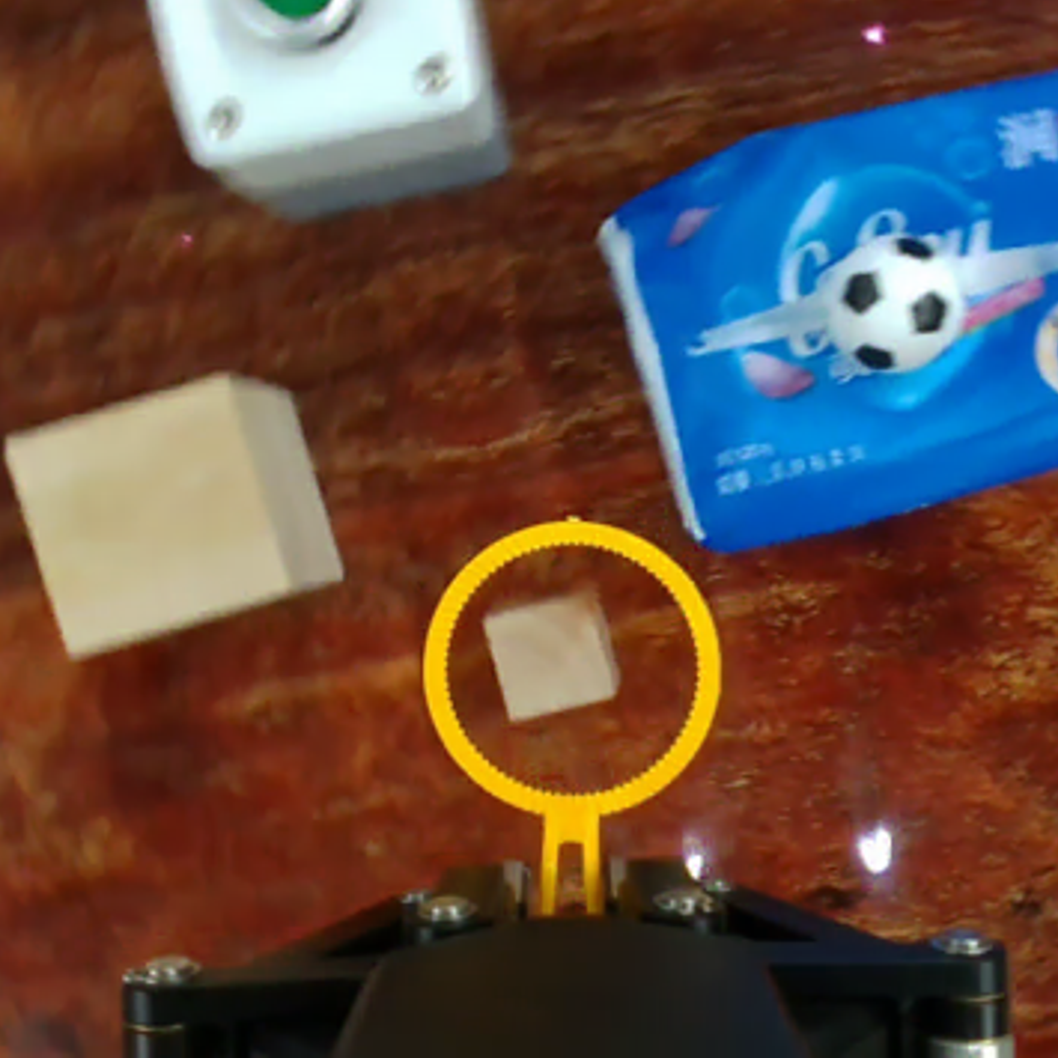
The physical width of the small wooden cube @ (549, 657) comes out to 33 mm.
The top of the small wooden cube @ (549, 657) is 30 mm above the tabletop.
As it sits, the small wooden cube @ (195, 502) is 60 mm tall.
